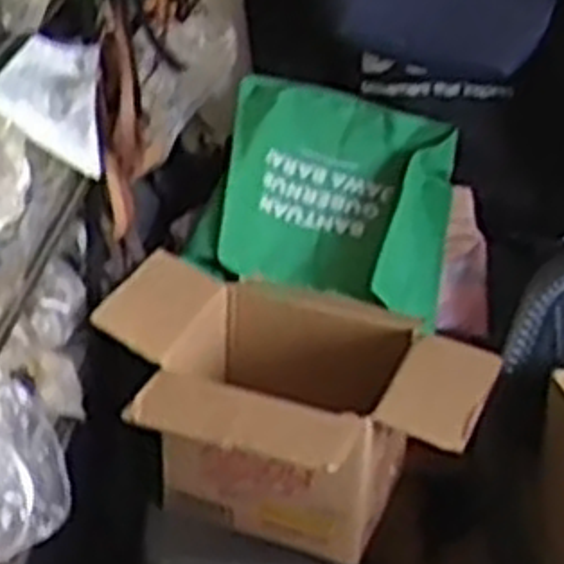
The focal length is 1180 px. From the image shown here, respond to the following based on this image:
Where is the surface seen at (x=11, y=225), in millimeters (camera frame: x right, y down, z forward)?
(-257, -54, 1106)

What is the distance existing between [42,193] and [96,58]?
0.198 meters

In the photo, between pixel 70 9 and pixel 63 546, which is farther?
pixel 63 546

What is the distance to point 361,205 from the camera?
1.807 meters

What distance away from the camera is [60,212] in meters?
1.230

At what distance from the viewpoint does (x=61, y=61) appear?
4.291 feet

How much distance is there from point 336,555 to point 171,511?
0.218 m

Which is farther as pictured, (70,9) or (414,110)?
(414,110)

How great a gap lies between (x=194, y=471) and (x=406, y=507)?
393mm

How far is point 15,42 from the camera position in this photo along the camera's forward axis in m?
1.014

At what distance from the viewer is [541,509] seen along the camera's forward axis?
1.544 metres

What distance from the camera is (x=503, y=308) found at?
1.758 metres

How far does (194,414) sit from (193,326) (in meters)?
0.174

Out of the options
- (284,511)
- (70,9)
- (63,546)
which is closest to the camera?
(70,9)

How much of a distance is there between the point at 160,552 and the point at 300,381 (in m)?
0.289

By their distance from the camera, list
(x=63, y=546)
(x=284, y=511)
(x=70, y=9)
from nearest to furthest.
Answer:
(x=70, y=9) < (x=284, y=511) < (x=63, y=546)

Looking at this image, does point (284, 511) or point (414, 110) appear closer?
point (284, 511)

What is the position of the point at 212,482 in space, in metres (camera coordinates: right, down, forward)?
(-0.088, 0.251, 1.497)

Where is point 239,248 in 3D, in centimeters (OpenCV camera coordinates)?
(-6.5, -5.1, 179.8)

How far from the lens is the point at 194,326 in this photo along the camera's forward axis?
1539 mm

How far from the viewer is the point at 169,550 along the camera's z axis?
61.31 inches

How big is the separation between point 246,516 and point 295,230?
0.467 meters

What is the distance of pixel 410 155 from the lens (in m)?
1.819
